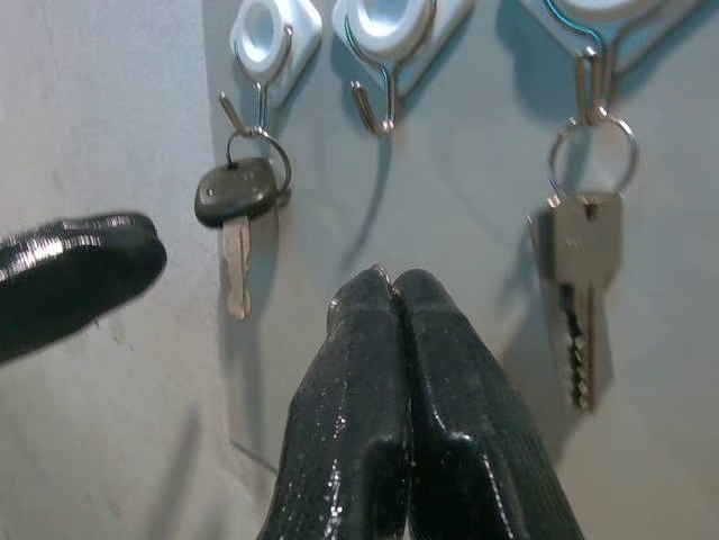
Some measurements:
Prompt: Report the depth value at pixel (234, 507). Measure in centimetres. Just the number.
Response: 26.1

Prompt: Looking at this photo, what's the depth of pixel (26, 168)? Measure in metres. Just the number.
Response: 0.416

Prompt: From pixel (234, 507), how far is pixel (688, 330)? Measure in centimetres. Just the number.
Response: 25.0

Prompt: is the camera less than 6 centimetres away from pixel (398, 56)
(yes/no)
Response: No.

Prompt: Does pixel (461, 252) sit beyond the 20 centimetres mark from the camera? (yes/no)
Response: No.

